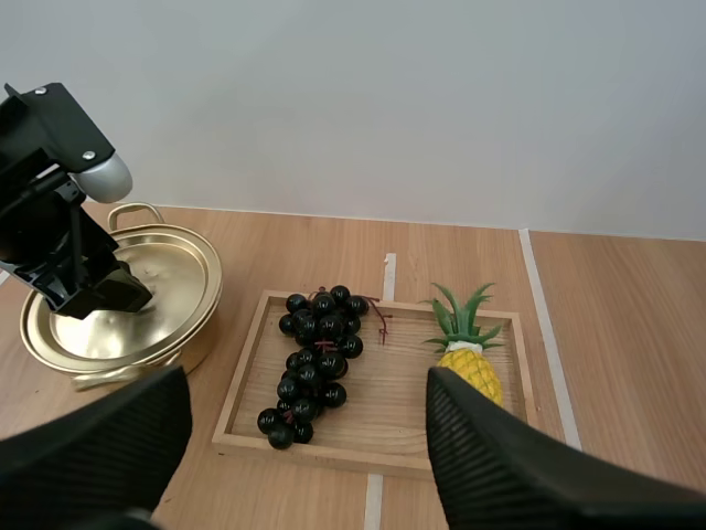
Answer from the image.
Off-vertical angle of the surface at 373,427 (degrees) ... 90°
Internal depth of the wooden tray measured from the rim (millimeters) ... 16 millimetres
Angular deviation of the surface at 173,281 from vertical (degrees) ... 81°
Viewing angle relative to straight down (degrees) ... 43°
